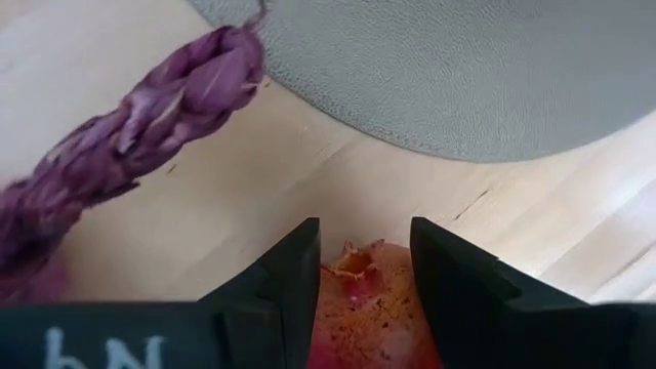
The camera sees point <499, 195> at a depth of 0.165 m.
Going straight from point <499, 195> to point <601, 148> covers 0.069 m.
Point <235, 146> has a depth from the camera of 0.119 m.
